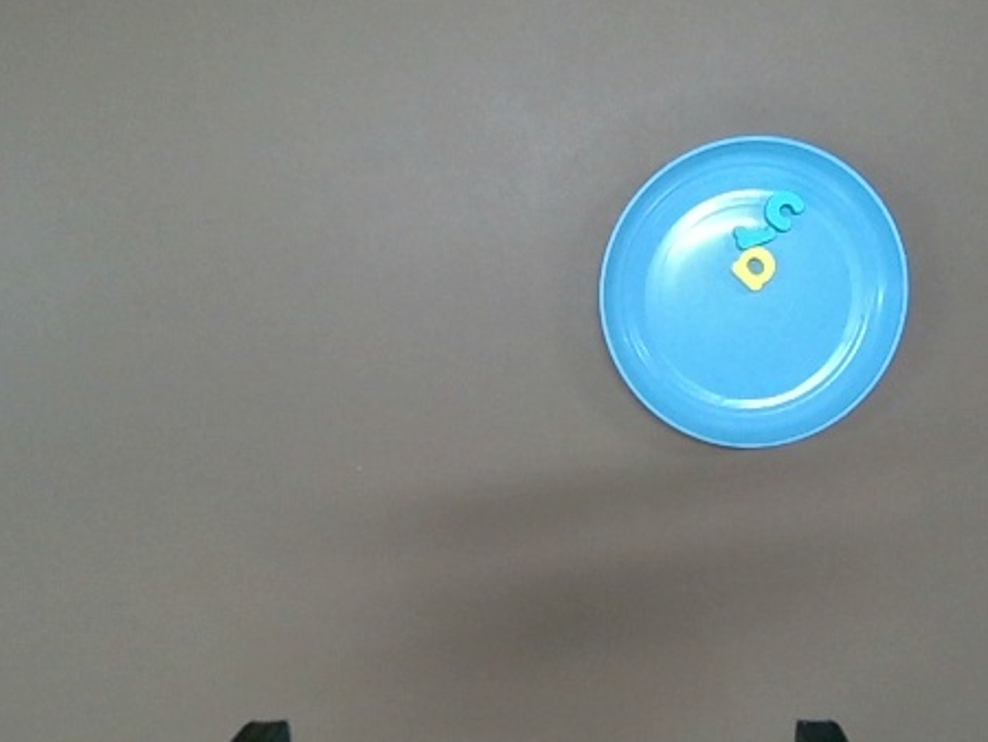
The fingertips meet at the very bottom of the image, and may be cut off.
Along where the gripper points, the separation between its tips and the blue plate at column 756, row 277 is 0.401 m.
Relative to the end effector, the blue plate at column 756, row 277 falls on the right.
